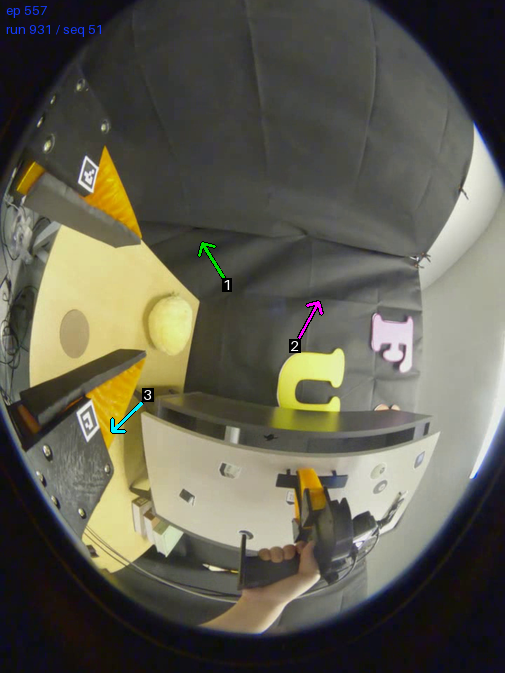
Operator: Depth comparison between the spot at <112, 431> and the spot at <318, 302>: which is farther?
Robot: the spot at <318, 302>
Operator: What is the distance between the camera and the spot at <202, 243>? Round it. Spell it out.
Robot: eighty-nine centimetres
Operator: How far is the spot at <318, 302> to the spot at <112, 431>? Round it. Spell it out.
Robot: eighty-one centimetres
